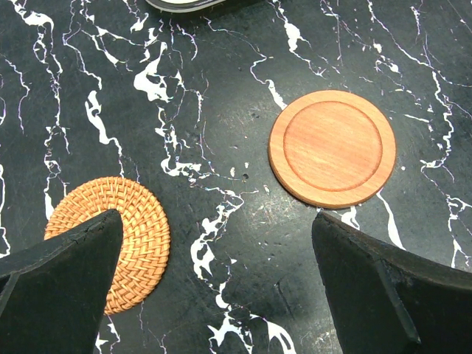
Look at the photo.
If the hand sits mid-frame, which side of it, left or right, has less room to spare because of the ringed coaster located at x=332, y=145?
right
If this photo were printed across a two-page spread, which page would the ringed coaster located at x=332, y=145 be on, right or left?
right
